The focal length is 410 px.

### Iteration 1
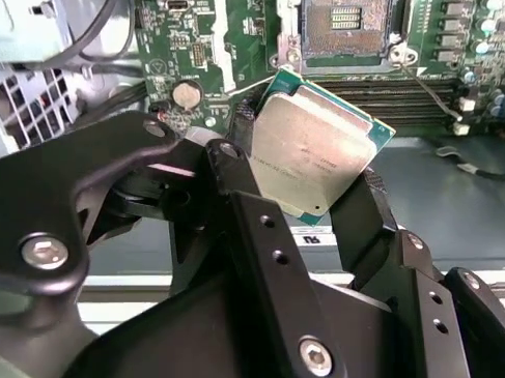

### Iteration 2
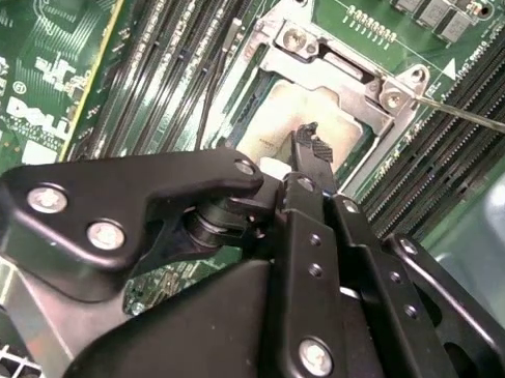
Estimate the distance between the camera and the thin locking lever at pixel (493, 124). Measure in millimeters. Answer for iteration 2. 117 millimetres
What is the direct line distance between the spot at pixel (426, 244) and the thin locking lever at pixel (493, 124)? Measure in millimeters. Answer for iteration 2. 95 millimetres
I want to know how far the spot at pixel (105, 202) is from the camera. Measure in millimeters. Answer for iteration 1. 105 millimetres
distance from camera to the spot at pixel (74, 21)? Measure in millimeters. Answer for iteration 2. 158 millimetres
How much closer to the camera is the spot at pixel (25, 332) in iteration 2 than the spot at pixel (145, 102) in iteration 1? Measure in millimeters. 257 millimetres
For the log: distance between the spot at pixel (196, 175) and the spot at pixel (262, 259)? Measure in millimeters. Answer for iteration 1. 41 millimetres
